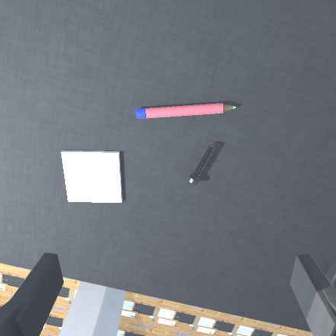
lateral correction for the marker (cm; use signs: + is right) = 0.7
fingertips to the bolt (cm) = 29.2
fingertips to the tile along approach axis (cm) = 28.1
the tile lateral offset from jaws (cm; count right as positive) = -13.2
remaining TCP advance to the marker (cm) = 27.9
